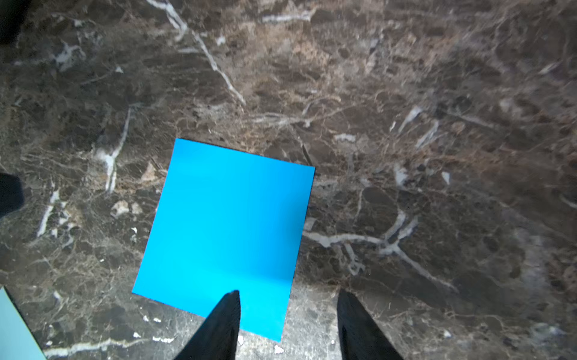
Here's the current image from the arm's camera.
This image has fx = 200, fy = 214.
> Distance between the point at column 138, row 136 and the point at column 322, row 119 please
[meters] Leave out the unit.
0.161
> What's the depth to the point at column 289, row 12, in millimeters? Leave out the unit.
179
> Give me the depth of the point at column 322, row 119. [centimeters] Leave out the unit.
16.2
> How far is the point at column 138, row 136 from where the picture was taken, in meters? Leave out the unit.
0.179
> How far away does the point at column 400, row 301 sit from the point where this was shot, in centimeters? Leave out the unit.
13.8
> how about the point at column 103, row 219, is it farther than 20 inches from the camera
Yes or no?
no
